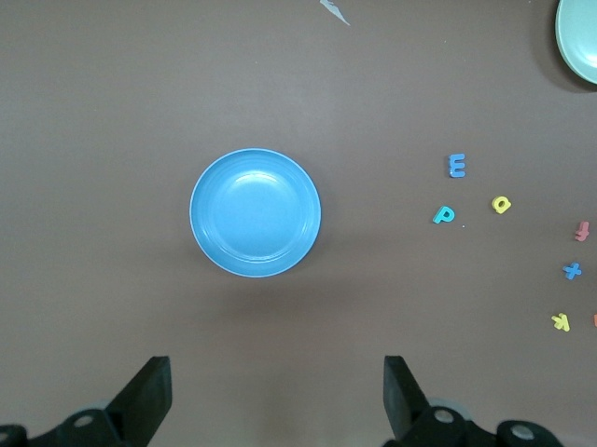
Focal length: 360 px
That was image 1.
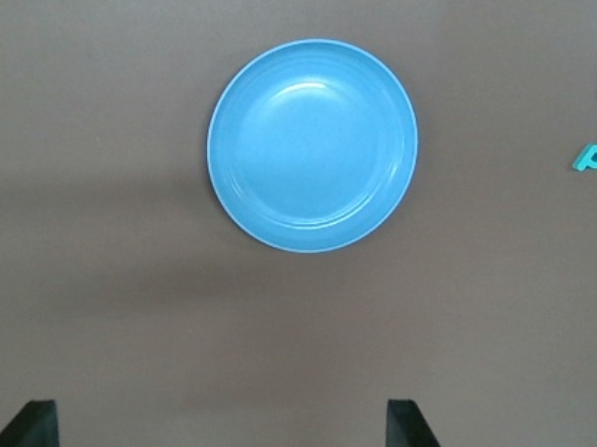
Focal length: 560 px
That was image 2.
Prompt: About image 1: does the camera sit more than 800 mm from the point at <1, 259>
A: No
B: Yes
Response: A

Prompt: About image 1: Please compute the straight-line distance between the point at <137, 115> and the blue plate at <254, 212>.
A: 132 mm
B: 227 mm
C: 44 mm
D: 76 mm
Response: B

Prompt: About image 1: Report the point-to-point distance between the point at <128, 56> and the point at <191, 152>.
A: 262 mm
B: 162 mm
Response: B

